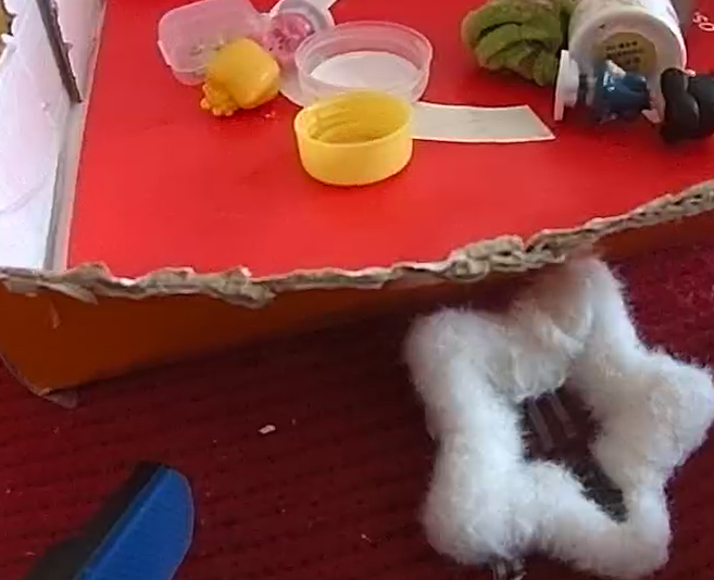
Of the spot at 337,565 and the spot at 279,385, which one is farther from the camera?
The spot at 279,385
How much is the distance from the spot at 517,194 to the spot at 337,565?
3.9 in
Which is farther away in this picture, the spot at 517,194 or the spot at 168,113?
The spot at 168,113
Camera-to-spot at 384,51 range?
8.2 in
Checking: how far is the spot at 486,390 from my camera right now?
4.8 in
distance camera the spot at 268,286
4.1 in
